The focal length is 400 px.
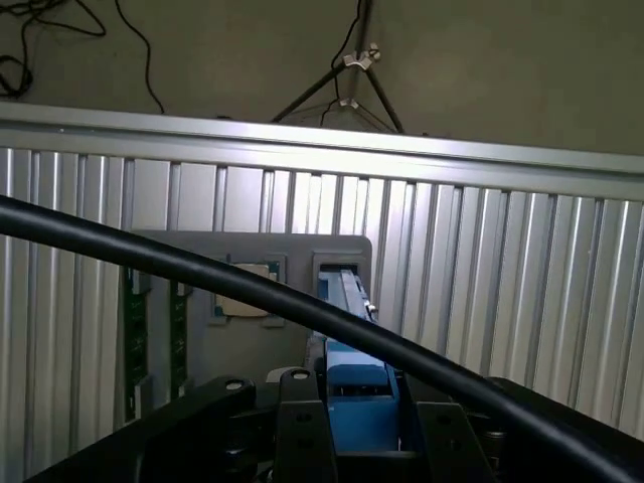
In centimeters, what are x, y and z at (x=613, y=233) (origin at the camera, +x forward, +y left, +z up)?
(33.8, -25.1, 1.0)

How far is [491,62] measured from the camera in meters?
1.181

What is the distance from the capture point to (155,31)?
1157mm

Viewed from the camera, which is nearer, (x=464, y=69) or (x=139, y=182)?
(x=139, y=182)

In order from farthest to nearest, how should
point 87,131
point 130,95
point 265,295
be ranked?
point 130,95
point 87,131
point 265,295

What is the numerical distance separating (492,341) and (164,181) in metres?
0.313

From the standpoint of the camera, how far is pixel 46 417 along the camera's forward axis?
348mm

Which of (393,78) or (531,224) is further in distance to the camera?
(393,78)

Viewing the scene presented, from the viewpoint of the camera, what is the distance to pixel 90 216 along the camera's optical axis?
1.100 feet

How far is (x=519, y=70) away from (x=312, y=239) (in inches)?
45.95

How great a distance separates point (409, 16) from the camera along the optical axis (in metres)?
1.181

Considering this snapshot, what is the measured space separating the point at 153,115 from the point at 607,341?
17.18 inches

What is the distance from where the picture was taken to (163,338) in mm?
330

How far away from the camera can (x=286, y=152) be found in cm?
33.5

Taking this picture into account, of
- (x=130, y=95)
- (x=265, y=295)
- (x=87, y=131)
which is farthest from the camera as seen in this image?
(x=130, y=95)

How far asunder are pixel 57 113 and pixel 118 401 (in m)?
0.255

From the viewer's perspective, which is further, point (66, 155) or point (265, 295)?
point (66, 155)

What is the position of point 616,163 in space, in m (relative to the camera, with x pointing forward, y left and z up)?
(0.332, -0.250, 0.070)

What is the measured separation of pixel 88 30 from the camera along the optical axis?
1151mm

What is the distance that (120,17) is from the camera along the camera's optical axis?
1.153 m

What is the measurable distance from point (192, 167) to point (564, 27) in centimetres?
133.0

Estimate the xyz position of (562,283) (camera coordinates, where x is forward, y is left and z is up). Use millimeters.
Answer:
(339, -209, -32)

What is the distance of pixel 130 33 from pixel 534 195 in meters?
1.252
